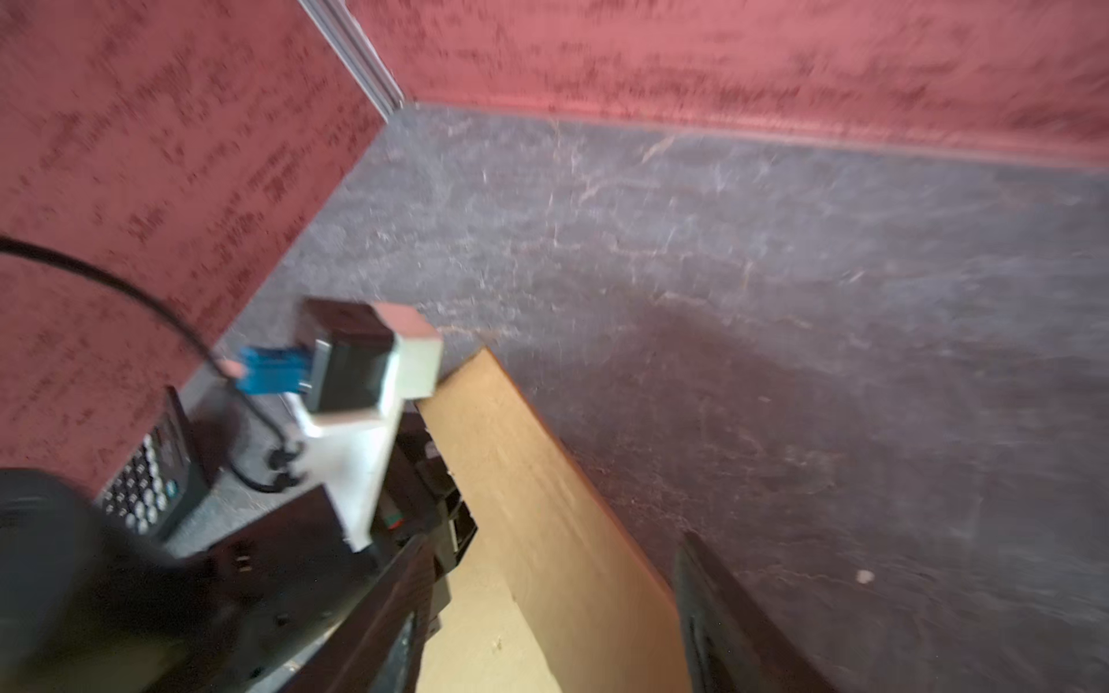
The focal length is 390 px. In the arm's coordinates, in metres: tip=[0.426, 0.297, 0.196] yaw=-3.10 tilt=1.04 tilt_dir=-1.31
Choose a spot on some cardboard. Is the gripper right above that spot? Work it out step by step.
Cardboard: pixel (595, 600)
Where the gripper would land: (579, 562)
Error right in the picture: about 0.004 m
Error up in the picture: about -0.009 m
Picture right, in the arm's axes = (cos(yaw), sin(yaw)) = (cos(-3.10), sin(-3.10)) = (-0.999, -0.042)
Picture up, in the arm's axes = (-sin(yaw), cos(yaw)) = (0.042, -0.999)
Move = error right * picture right + error up * picture up = 0.004 * (-0.999, -0.042) + (-0.009) * (0.042, -0.999) = (-0.004, 0.009) m
Goal = tip + move = (0.426, 0.297) + (-0.004, 0.009) = (0.422, 0.306) m
Distance to move = sqrt((-0.004)^2 + 0.009^2) = 0.010 m
Lined up (within 0.02 m)? 0.010 < 0.02, so yes
